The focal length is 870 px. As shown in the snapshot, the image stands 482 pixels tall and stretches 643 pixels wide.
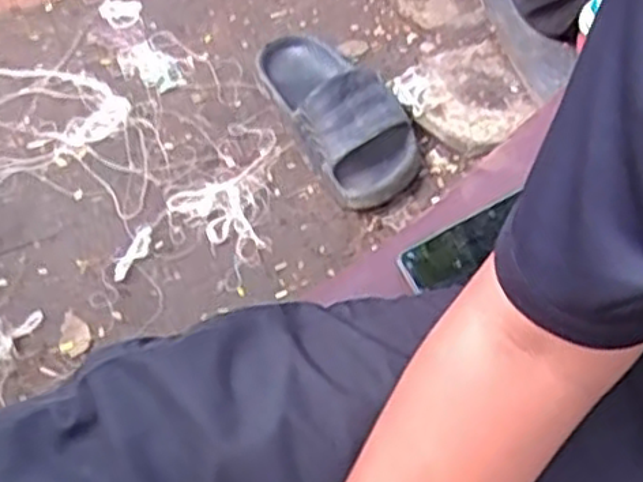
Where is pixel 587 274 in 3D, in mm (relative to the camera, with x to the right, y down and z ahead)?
(113, 14, 365)

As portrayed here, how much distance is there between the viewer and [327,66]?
987 mm

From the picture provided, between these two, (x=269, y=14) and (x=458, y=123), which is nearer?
(x=458, y=123)

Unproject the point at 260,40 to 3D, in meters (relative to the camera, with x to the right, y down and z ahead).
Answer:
(-0.074, -0.244, 1.058)

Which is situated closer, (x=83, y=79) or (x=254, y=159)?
(x=254, y=159)

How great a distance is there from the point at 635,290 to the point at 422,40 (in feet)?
2.233

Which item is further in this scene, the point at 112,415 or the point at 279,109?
the point at 279,109

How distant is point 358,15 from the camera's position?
1.063 meters

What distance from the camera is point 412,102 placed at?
3.006 feet

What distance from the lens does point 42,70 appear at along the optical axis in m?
1.073

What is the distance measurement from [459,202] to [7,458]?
38.3 centimetres

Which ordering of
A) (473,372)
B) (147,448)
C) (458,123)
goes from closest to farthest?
(473,372) → (147,448) → (458,123)

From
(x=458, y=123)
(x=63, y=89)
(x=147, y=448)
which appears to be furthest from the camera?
(x=63, y=89)

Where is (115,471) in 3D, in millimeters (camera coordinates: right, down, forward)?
(-122, 137, 530)

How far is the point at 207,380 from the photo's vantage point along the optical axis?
51.3cm

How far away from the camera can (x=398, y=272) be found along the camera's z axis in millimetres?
701

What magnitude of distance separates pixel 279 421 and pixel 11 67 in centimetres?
75.8

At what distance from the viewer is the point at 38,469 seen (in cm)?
54.3

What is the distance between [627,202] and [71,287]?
2.070 feet

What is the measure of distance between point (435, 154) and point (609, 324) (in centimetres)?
51.8

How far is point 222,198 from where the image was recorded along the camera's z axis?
0.893 meters

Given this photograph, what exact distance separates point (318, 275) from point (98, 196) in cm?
25.8

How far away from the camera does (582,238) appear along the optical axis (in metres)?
0.360
